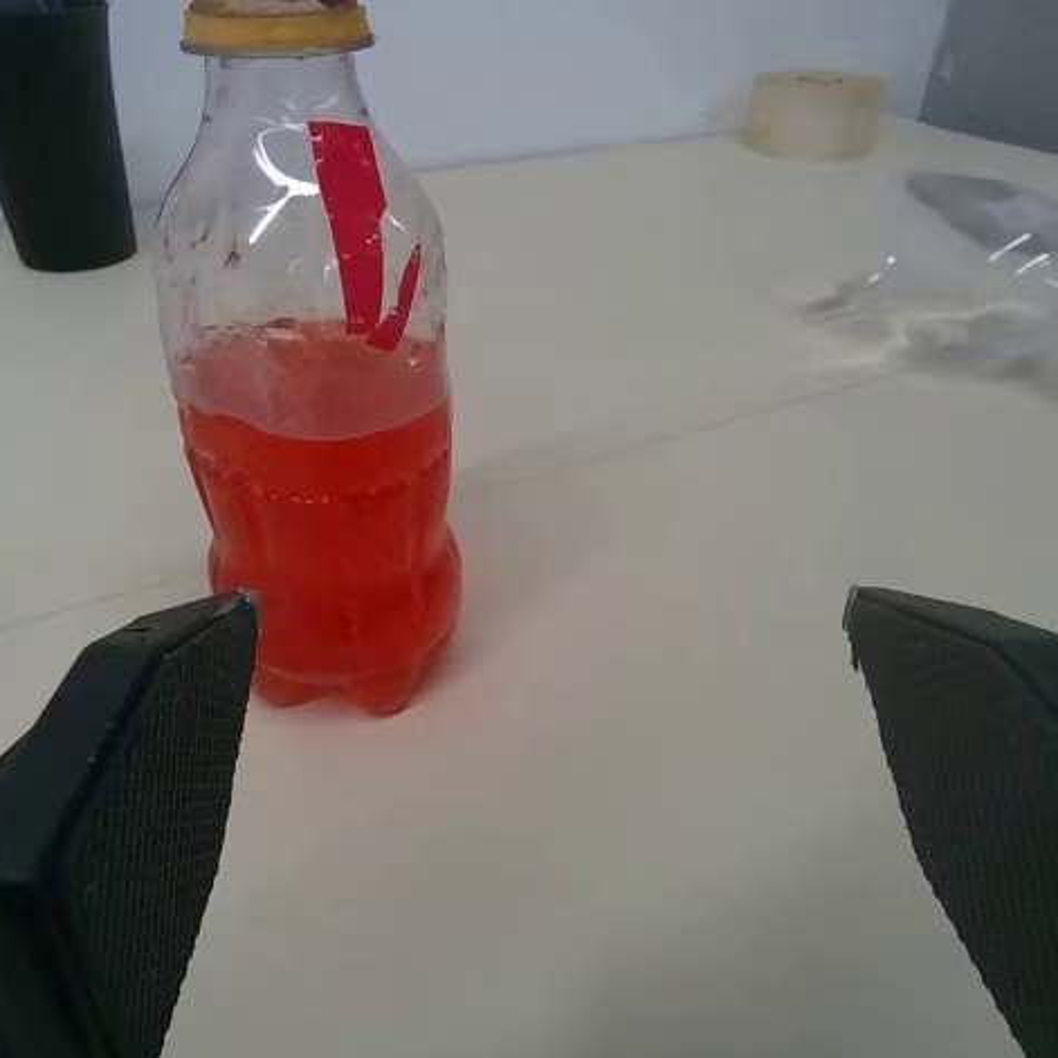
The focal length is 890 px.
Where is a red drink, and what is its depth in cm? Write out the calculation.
Location: (320, 526)
Opposite edges: (168, 363), (446, 348)
Apparent size = sqrt((446 - 168)^2 + (363 - 348)^2) = 278 px
Actual size: about 5.5 cm
Distance from the camera = focal length * actual size / apparent size = 890 * 5.5 / 278 = 17.6 cm
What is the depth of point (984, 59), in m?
0.745
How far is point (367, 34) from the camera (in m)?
0.153
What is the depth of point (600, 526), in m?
0.270
